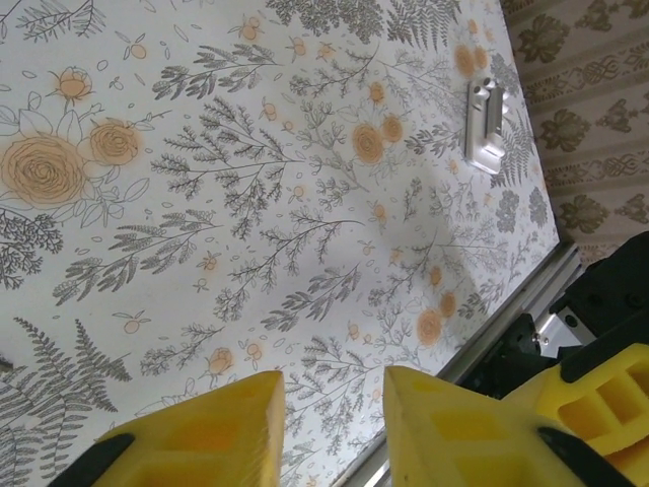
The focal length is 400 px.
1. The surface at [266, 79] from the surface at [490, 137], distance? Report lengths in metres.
0.297 meters
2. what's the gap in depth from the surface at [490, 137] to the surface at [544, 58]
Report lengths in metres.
0.113 meters
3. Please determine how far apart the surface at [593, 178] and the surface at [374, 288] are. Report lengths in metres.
0.459 meters
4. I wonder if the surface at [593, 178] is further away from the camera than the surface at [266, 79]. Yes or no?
yes
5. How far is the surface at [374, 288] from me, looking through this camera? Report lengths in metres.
0.377 meters
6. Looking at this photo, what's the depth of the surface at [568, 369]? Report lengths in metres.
0.118 meters
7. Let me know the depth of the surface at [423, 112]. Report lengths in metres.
0.436 meters
